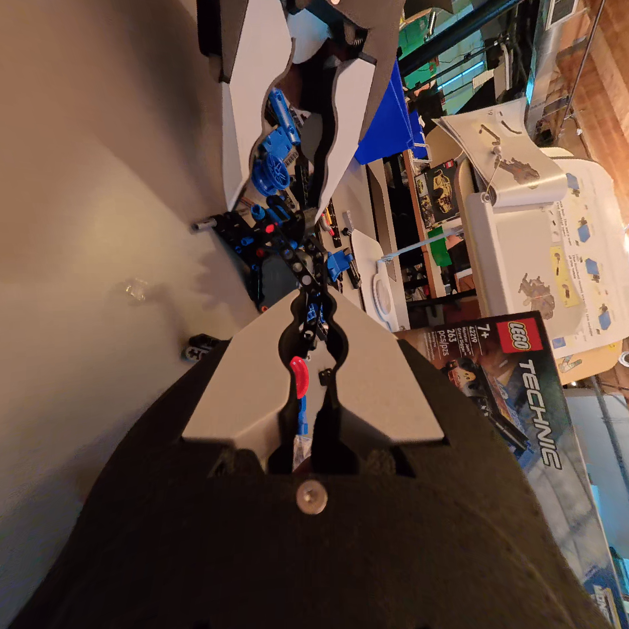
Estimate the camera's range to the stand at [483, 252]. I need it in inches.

~13.6 in

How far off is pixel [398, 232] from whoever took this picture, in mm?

~1926 mm

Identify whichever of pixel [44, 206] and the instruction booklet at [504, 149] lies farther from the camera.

The instruction booklet at [504, 149]

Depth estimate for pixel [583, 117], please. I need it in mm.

~4734 mm

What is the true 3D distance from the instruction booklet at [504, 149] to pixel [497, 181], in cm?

~7.7 cm

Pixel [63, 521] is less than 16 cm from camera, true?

Yes

